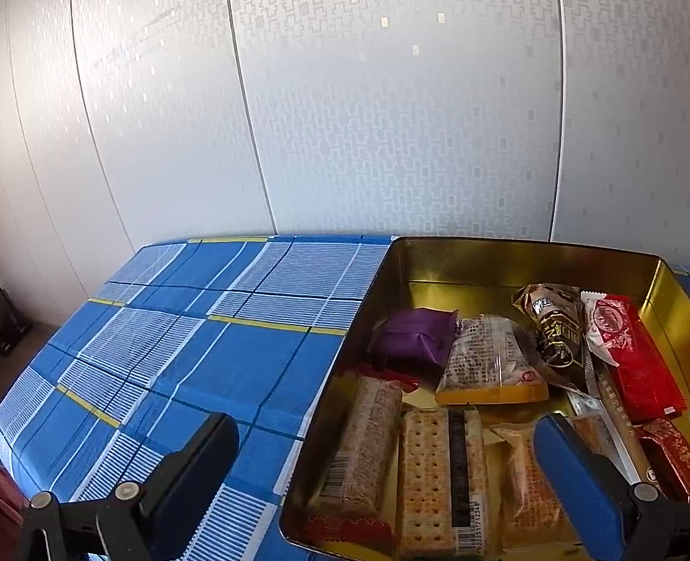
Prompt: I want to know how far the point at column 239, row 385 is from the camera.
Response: 11.0 inches.

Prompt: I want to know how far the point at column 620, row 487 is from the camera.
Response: 2.1 inches.

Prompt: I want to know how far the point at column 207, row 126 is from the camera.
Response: 18.2 inches.

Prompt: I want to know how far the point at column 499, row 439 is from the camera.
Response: 7.8 inches.

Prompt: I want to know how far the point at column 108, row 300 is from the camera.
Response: 18.1 inches.

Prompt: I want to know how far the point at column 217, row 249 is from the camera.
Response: 20.0 inches.

